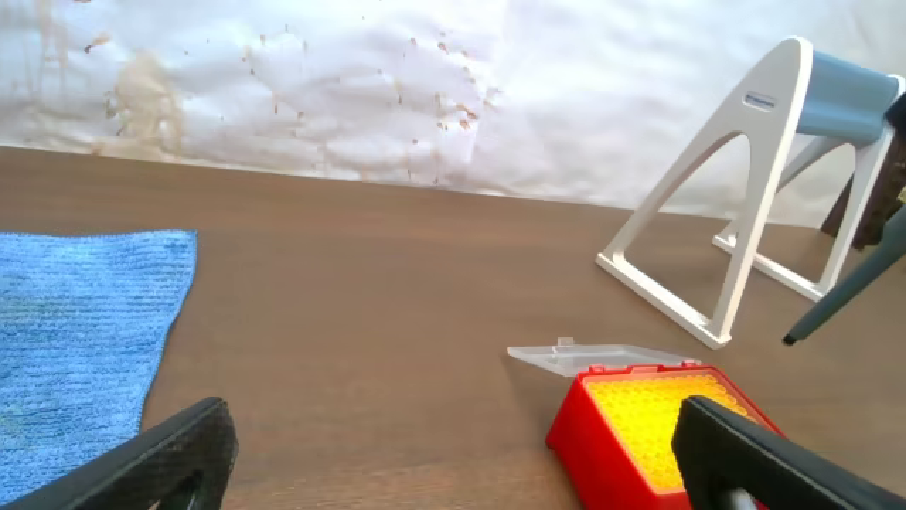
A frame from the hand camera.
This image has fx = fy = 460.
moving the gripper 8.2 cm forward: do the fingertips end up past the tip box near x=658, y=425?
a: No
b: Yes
a: No
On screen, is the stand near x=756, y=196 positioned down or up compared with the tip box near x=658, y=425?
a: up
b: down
a: up
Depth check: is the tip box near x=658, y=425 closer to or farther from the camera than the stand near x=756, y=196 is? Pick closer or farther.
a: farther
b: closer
b: closer
